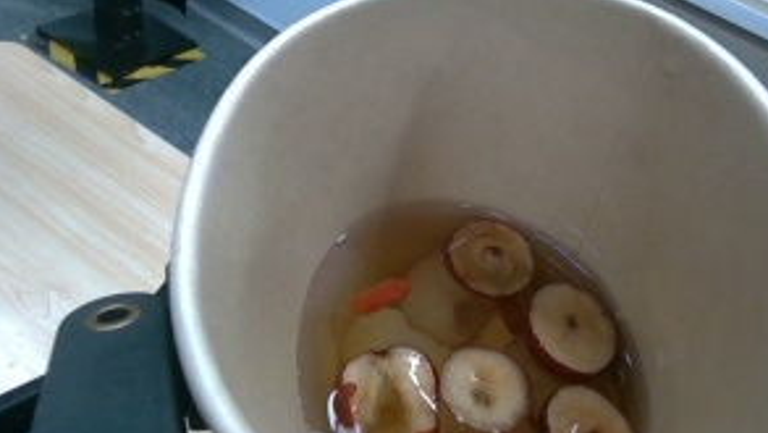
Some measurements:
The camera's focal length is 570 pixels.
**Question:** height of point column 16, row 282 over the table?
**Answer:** roughly 0.0 cm

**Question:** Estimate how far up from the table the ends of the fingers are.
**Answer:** roughly 32.8 cm

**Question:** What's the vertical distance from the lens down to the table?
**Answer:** roughly 39.9 cm

